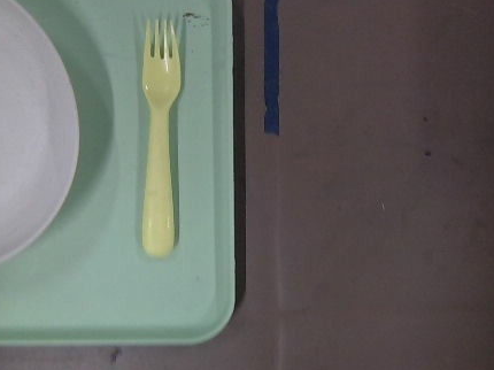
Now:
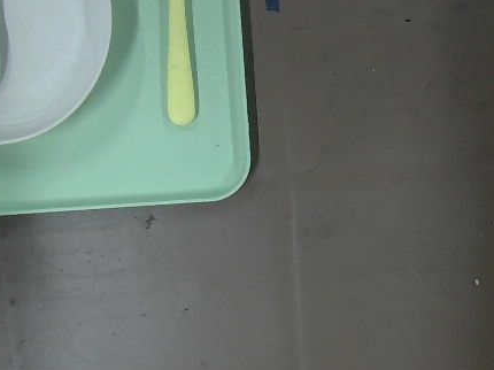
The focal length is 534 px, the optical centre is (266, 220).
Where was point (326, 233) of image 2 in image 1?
out of view
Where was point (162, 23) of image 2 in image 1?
[140, 140]
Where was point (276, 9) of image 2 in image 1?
[275, 132]
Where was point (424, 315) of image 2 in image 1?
out of view
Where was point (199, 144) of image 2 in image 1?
[177, 277]
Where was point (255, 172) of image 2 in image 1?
[240, 310]
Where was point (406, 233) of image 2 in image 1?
out of view
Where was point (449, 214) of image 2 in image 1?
[457, 367]
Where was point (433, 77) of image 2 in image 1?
[451, 218]
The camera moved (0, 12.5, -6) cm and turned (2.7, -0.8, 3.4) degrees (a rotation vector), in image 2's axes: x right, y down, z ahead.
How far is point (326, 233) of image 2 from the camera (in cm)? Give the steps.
Match in image 1: out of view, so can't triangulate
Estimated depth ≈ 45.2 cm
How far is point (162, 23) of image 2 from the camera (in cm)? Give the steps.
Match in image 1: (140, 140)
Lens distortion: small
Corrected for the turn = (140, 140) rotated by (-2.7, 0.8, -3.4) degrees = (145, 173)
Parallax in y = 173 - 23 = 150 px
Pixels from centre = 173 - 220 = -47 px
Depth = (focal length · move down - pixels from centre · move ahead) / parallax = (534 · 12.5 - (-47) · (-6)) / 150 = (6675 - 282) / 150 = 6393 / 150 = 42.6 cm
